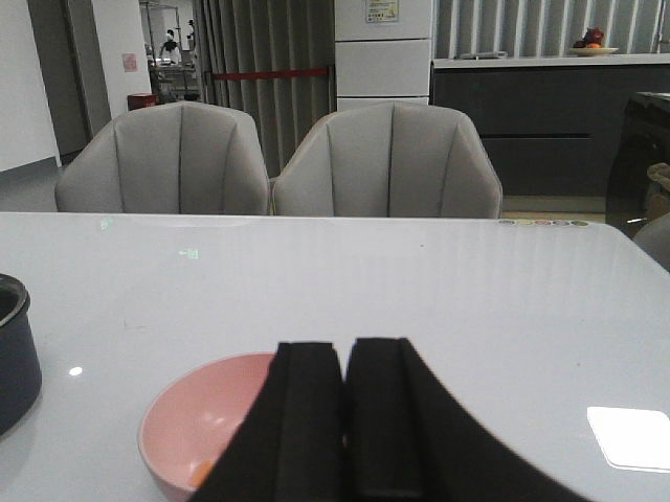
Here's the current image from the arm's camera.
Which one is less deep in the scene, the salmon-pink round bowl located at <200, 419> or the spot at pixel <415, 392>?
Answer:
the spot at pixel <415, 392>
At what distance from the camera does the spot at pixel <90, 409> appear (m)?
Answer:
0.424 meters
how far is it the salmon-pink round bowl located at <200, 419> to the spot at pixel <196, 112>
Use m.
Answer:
0.959 meters
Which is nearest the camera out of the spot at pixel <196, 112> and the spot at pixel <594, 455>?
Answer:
the spot at pixel <594, 455>
